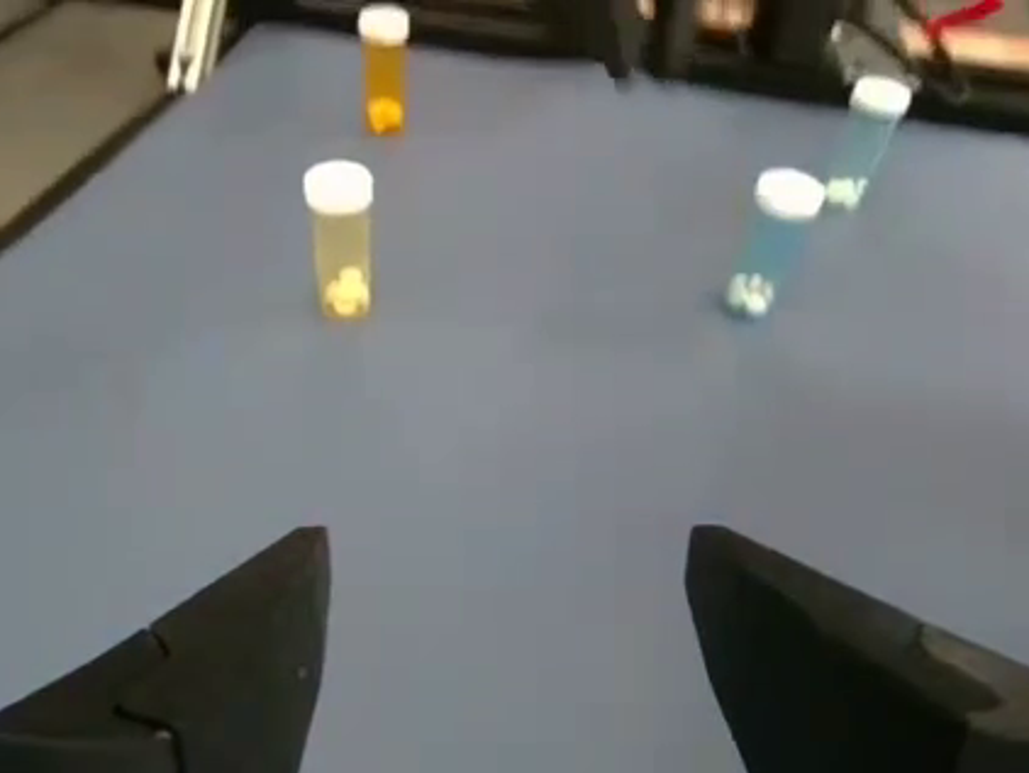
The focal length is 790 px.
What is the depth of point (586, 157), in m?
0.454
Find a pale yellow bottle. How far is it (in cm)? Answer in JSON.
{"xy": [337, 184], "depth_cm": 30.9}
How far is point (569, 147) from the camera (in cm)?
46.0
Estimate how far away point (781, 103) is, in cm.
51.7
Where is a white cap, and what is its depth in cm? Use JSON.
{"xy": [791, 193], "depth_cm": 31.9}
